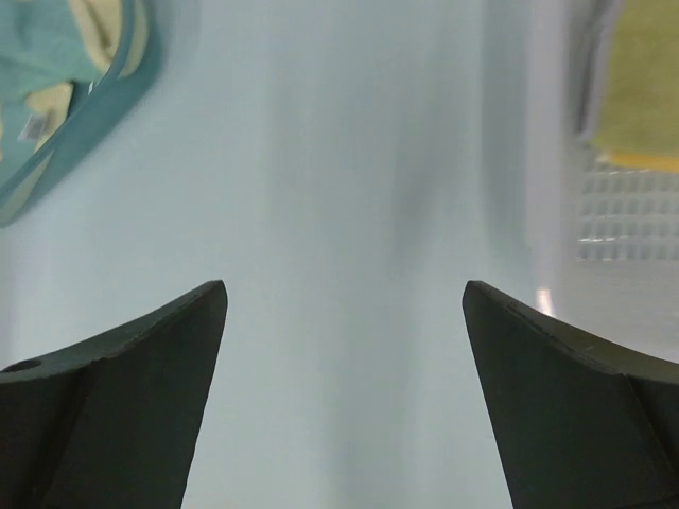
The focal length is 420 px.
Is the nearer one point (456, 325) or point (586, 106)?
point (586, 106)

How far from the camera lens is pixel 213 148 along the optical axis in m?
0.412

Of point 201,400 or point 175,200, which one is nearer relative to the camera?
point 201,400

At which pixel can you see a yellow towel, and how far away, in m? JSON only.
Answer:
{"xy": [642, 86], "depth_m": 0.272}

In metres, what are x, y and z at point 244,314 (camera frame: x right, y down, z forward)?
(-0.107, 0.063, 0.406)

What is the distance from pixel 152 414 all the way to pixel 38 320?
500 millimetres

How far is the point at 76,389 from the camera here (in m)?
0.072

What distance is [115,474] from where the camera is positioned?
8.3 cm

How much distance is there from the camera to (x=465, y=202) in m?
0.349

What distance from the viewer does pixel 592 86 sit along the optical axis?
0.901ft

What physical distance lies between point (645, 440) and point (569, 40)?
11.68 inches

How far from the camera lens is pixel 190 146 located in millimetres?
418

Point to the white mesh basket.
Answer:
(626, 223)

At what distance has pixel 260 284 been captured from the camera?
0.401 metres

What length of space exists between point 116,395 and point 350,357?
0.306m

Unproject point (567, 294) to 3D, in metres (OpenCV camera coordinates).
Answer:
(0.167, 0.032, 0.303)

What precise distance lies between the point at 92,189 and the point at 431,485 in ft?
1.569

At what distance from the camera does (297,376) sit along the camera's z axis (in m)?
0.391

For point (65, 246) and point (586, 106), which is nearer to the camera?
point (586, 106)
